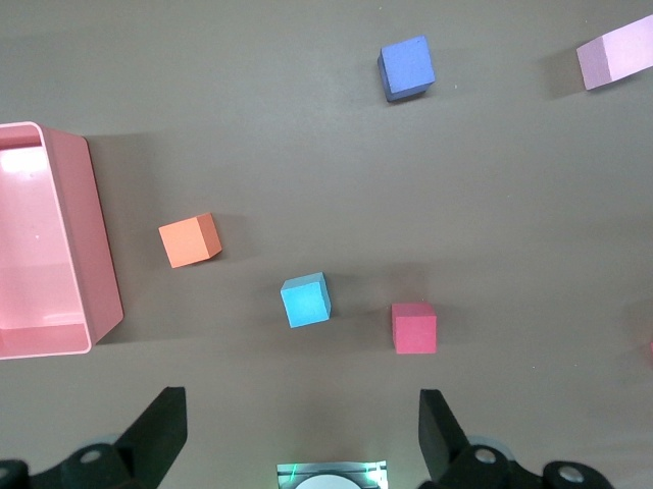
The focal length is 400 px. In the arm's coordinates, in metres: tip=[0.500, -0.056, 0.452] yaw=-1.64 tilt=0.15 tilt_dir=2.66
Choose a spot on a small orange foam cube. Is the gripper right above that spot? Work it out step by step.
Small orange foam cube: pixel (191, 241)
Spot straight below the gripper: (340, 222)
Gap right in the image: about -0.210 m
Gap up in the image: about -0.015 m
Image right, in the arm's axes = (cos(yaw), sin(yaw)) = (cos(-1.64), sin(-1.64)) = (-0.069, -0.998)
Image up, in the arm's axes = (-sin(yaw), cos(yaw)) = (0.998, -0.069)
Move = gap right * image right + gap up * image up = -0.210 * (-0.069, -0.998) + (-0.015) * (0.998, -0.069) = (0.000, 0.211) m
New position = tip + move = (0.500, -0.056) + (0.000, 0.211) = (0.500, 0.155) m
Length of the move = sqrt(0.000^2 + 0.211^2) = 0.211 m
Lined up (within 0.02 m)? 0.211 >= 0.02, so no
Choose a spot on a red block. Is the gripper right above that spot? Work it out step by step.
Red block: pixel (413, 320)
Spot straight below the gripper: (340, 222)
Gap right in the image: about 0.107 m
Gap up in the image: about -0.134 m
Image right, in the arm's axes = (cos(yaw), sin(yaw)) = (cos(-1.64), sin(-1.64)) = (-0.069, -0.998)
Image up, in the arm's axes = (-sin(yaw), cos(yaw)) = (0.998, -0.069)
Move = gap right * image right + gap up * image up = 0.107 * (-0.069, -0.998) + (-0.134) * (0.998, -0.069) = (-0.141, -0.098) m
New position = tip + move = (0.500, -0.056) + (-0.141, -0.098) = (0.359, -0.154) m
Length of the move = sqrt((-0.141)^2 + (-0.098)^2) = 0.172 m
Lined up (within 0.02 m)? 0.172 >= 0.02, so no
